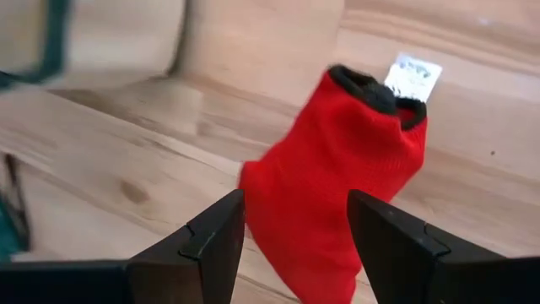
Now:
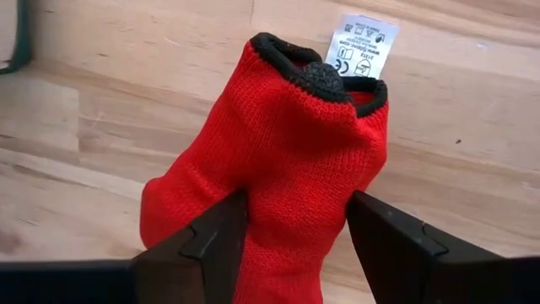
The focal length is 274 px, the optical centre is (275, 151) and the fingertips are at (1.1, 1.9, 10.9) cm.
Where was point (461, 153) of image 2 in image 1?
[494, 163]
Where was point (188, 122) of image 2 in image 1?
[277, 120]
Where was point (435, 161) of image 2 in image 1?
[472, 168]
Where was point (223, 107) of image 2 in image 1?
[304, 115]
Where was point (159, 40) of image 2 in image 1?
[267, 61]
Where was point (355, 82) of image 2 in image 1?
[405, 102]
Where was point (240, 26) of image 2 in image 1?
[325, 55]
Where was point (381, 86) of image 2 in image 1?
[422, 107]
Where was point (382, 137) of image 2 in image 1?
[420, 147]
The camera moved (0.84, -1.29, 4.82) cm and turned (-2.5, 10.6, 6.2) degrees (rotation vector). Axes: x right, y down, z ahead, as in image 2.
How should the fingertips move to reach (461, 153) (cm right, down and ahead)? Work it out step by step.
In image 1: (494, 163)
Lens distortion: small
With the camera's turn undone = (494, 163) rotated by (2.5, -10.6, -6.2) degrees = (421, 132)
Disparity in x = 421 - 461 = -40 px
Pixels from centre = 421 - 275 = 146 px
Depth = (focal length × move right - pixels from centre × move ahead) / disparity = (274 × 0.84 - 146 × 4.82) / (-40) = (230.16 - 703.72) / (-40) = -473.56 / (-40) = 11.8 cm
Right of the camera = (x - centre x) × depth / focal length = (461 - 275) × 11.8 / 274 = 8.0 cm
Down from the camera = (y - centre y) × depth / focal length = (153 - 151) × 11.8 / 274 = 0.1 cm
From the fingertips = (right, down, depth) - fingertips = (8.0, 0.1, 11.8) - (1.1, 1.9, 10.9) = (6.9, -1.8, 0.9) cm
If I closed now, would that point be between the fingertips? no
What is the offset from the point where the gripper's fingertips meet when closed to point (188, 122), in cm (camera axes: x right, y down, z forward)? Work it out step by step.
In image 1: (277, 120)
Lens distortion: small
With the camera's turn undone = (277, 120) rotated by (2.5, -10.6, -6.2) degrees = (222, 110)
Disparity in x = 222 - 188 = 34 px
Pixels from centre = 222 - 275 = -53 px
Depth = (focal length × move right - pixels from centre × move ahead) / disparity = (274 × 0.84 - (-53) × 4.82) / 34 = (230.16 - (-255.46)) / 34 = 485.62 / 34 = 14.3 cm
Right of the camera = (x - centre x) × depth / focal length = (188 - 275) × 14.3 / 274 = -4.5 cm
Down from the camera = (y - centre y) × depth / focal length = (122 - 151) × 14.3 / 274 = -1.5 cm
From the fingertips = (right, down, depth) - fingertips = (-4.5, -1.5, 14.3) - (1.1, 1.9, 10.9) = (-5.6, -3.4, 3.4) cm
If I closed now, would that point be between the fingertips? no
